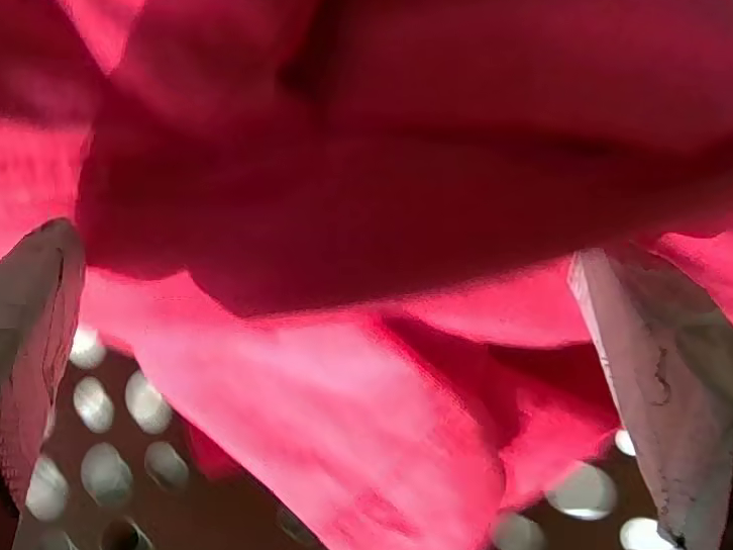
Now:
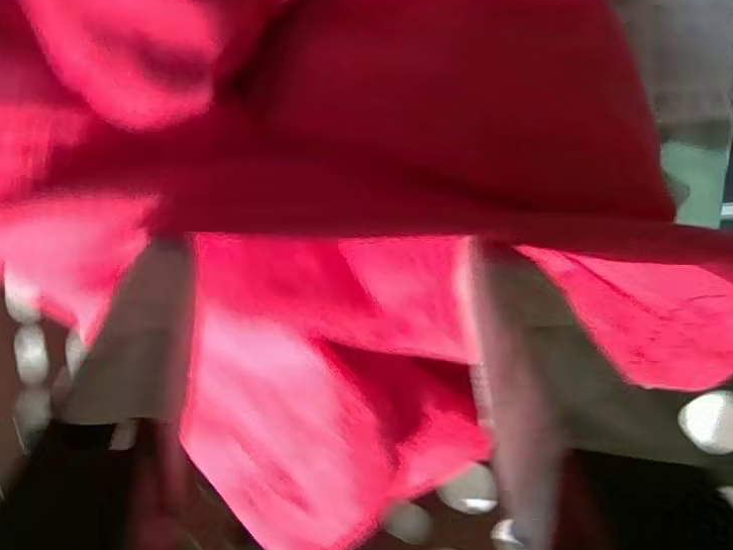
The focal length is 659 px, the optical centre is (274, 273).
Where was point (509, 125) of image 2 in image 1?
[594, 65]
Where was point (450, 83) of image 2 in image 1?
[521, 31]
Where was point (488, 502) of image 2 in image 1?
[604, 505]
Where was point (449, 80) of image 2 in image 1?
[519, 28]
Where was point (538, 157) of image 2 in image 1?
[634, 94]
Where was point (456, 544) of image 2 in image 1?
out of view
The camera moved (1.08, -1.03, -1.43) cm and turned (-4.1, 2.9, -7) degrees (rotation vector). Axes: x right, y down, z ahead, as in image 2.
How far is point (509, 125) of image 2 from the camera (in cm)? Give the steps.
In image 1: (594, 65)
Lens distortion: small
Corrected for the turn = (594, 65) rotated by (4.1, -2.9, 7) degrees = (586, 57)
Disparity in x = 586 − 509 = 77 px
Pixels from centre = 586 − 274 = 312 px
Depth = (focal length × move right − pixels from centre × move ahead) / disparity = (659 × 1.08 − 312 × (-1.43)) / 77 = (711.72 − (-446.16)) / 77 = 1157.88 / 77 = 15.0 cm
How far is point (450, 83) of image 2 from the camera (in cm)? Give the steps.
In image 1: (521, 31)
Lens distortion: small
Corrected for the turn = (521, 31) rotated by (4.1, -2.9, 7) degrees = (520, 12)
Disparity in y = 12 − 83 = -71 px
Pixels from centre = 12 − 273 = -261 px
Depth = (focal length × move down − pixels from centre × move ahead) / disparity = (659 × (-1.03) − (-261) × (-1.43)) / (-71) = (-678.77 − 373.23) / (-71) = -1052 / (-71) = 14.8 cm
